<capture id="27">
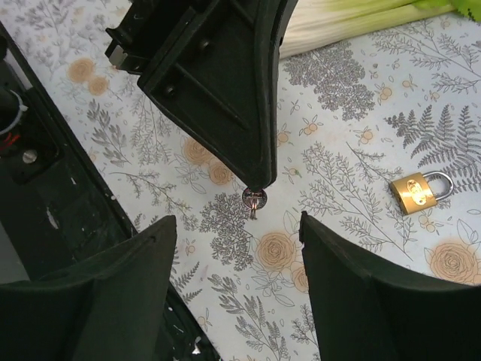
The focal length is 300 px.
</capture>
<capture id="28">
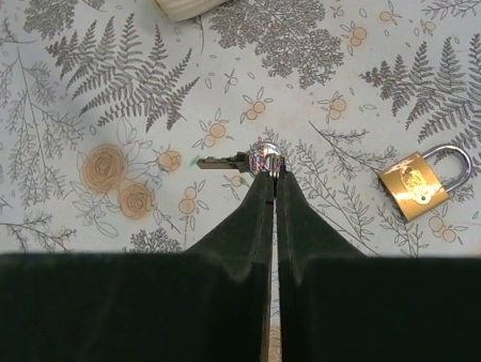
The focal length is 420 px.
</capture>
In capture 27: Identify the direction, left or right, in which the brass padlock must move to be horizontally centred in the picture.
left

